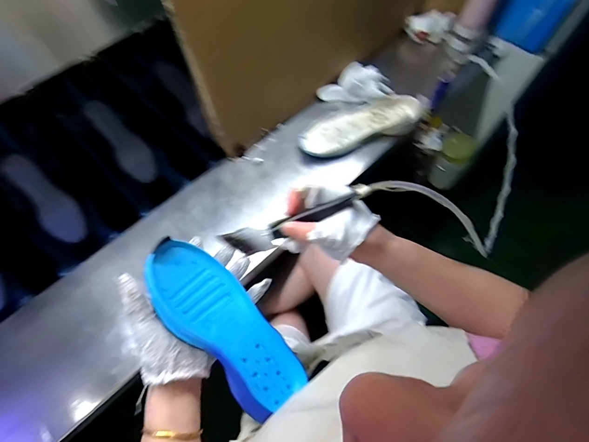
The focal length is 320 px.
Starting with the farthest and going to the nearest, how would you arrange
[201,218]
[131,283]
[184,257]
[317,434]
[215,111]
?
[201,218], [215,111], [184,257], [131,283], [317,434]

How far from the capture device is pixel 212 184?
2.304ft

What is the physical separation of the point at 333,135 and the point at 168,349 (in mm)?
553

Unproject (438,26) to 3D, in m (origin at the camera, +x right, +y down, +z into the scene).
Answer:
(0.398, -0.540, 0.895)

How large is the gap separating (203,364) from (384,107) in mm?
665

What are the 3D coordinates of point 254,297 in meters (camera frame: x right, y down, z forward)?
(-0.053, 0.102, 0.430)

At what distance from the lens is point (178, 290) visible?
0.370 metres

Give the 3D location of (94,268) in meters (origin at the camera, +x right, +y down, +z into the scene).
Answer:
(-0.388, 0.092, 0.625)

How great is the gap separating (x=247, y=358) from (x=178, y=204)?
0.416 metres

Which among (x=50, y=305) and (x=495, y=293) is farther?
(x=50, y=305)

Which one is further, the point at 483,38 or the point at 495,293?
the point at 483,38

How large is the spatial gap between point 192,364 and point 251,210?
0.353 metres

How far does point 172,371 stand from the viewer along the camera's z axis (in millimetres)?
347

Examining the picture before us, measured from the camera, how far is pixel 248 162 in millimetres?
721

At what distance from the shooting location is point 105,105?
76.3 centimetres

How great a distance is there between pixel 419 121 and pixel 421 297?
0.528m

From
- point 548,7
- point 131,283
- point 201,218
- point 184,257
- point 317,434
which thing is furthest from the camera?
point 548,7

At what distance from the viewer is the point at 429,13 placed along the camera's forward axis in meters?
0.900

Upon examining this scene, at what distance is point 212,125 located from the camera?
61.9cm

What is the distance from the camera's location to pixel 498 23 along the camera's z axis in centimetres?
88.6

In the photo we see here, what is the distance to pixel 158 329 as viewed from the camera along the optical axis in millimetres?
347

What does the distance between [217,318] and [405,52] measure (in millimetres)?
928

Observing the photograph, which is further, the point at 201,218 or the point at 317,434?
the point at 201,218
